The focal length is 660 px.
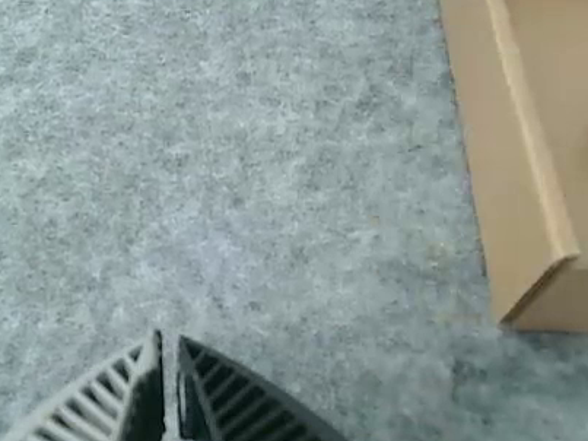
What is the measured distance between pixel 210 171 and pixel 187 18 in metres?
0.067

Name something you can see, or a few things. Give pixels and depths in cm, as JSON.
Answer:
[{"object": "box", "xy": [509, 170], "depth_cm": 17.9}]

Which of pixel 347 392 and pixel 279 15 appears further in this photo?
pixel 279 15

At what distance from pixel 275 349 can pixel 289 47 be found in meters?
0.108

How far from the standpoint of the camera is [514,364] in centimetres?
17.9

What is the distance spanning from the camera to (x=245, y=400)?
0.109 m

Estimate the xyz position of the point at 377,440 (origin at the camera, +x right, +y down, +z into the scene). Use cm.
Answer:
(2.1, 5.5, 16.6)

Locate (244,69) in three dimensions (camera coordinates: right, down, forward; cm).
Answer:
(-1.7, -5.1, 22.3)

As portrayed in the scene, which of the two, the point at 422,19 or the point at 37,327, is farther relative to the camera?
the point at 422,19

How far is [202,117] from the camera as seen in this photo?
21.2 centimetres

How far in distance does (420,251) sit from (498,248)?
0.81 inches

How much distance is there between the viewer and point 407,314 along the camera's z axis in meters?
0.183

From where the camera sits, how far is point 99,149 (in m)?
0.204

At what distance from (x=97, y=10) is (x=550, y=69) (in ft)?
0.535

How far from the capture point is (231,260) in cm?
18.6

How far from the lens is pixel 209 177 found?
0.200 metres

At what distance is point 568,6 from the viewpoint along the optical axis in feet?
0.870
